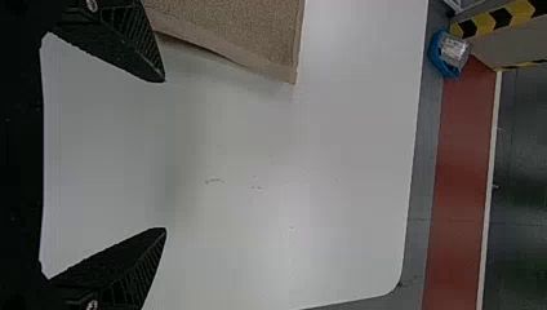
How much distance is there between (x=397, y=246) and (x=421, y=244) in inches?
69.48

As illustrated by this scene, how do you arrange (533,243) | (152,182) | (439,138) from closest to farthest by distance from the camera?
(152,182), (439,138), (533,243)

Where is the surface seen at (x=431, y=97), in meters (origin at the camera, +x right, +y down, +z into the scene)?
(1.081, -0.395, 1.957)

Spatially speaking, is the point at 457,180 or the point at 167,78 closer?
the point at 167,78

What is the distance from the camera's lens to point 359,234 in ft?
1.256

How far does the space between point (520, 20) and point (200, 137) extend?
7.648 feet

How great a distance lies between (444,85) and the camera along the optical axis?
2.045 meters

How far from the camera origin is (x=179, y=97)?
25.3cm

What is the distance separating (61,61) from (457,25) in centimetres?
247.2

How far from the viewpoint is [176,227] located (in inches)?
9.96

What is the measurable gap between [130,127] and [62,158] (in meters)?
0.052

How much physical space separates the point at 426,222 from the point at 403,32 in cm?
186.6

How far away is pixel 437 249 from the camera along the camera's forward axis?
6.654 feet

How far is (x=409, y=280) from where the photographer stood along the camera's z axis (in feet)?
6.087

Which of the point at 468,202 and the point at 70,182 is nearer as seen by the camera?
the point at 70,182

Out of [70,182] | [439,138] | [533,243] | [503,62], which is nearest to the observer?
[70,182]

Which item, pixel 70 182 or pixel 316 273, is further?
pixel 316 273

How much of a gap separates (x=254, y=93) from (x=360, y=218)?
0.224 meters

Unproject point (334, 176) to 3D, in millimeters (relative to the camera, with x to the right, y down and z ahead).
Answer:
(73, 29, 357)

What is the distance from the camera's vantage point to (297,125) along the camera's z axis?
32.4 centimetres

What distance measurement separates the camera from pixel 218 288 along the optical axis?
0.906 feet

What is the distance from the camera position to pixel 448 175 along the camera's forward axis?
208.6 cm

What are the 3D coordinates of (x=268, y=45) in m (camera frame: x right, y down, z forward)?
(-0.009, -0.115, 0.299)
